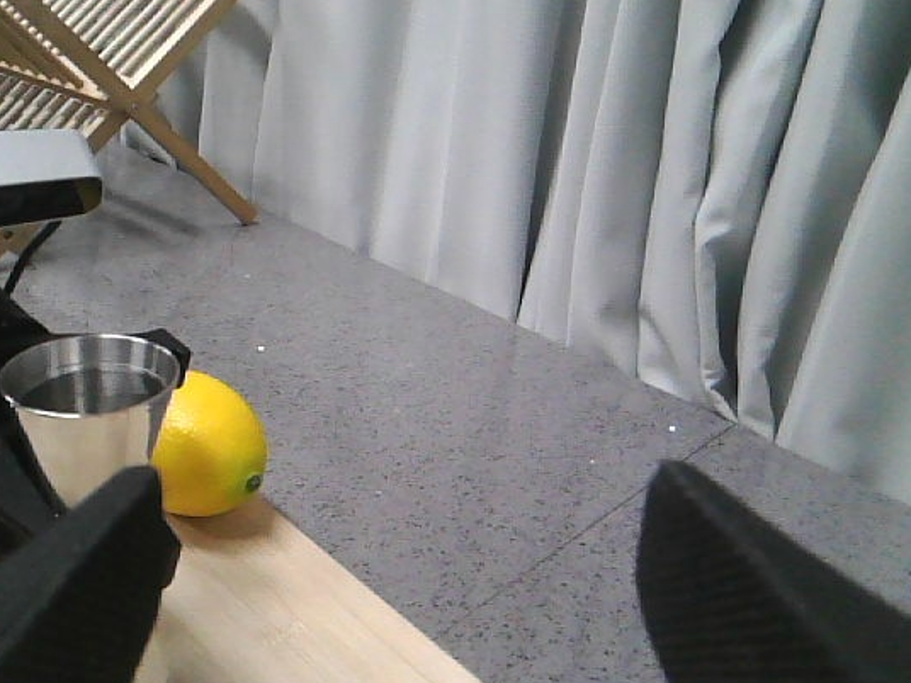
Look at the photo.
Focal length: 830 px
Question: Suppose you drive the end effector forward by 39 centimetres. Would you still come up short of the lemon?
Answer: no

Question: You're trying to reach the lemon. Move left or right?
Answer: left

